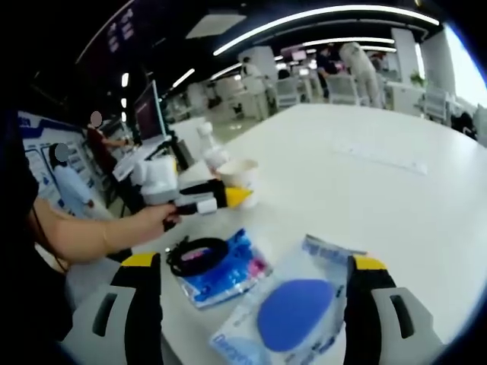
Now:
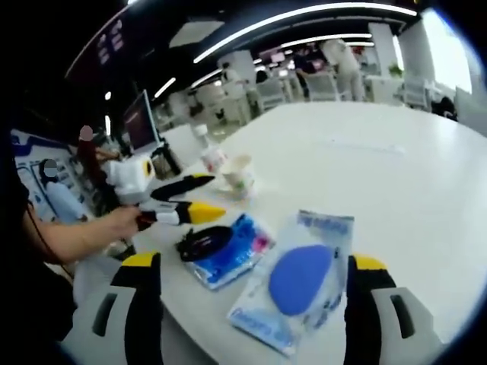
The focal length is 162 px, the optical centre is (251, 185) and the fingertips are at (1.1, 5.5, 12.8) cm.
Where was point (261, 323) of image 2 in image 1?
[242, 354]
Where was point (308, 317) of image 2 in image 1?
[293, 356]
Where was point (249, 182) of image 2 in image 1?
[252, 190]
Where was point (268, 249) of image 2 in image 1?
[264, 276]
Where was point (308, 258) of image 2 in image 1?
[306, 294]
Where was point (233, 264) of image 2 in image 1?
[224, 284]
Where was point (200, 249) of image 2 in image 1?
[191, 262]
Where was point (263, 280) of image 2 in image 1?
[252, 310]
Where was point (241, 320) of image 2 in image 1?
[222, 348]
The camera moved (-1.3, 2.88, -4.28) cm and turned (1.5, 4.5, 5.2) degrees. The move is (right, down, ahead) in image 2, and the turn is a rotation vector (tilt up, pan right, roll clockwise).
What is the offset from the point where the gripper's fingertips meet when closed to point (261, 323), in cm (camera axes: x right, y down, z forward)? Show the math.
In image 1: (242, 354)
Lens distortion: too large to triangulate
Depth by eye ≈ 14.4 cm
Right of the camera ≈ 1.2 cm
Down from the camera ≈ 17.0 cm
From the fingertips = (right, down, depth) - fingertips = (1.2, 17.0, 14.4) - (1.1, 5.5, 12.8) = (0.1, 11.5, 1.6) cm
Between the fingers? no
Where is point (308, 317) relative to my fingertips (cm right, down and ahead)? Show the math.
In image 1: (293, 356)
Lens distortion: too large to triangulate
Depth by eye ≈ 14.0 cm
Right of the camera ≈ 7.0 cm
Down from the camera ≈ 16.4 cm
From the fingertips = (right, down, depth) - fingertips = (7.0, 16.4, 14.0) - (1.1, 5.5, 12.8) = (5.9, 10.9, 1.2) cm
Between the fingers? no
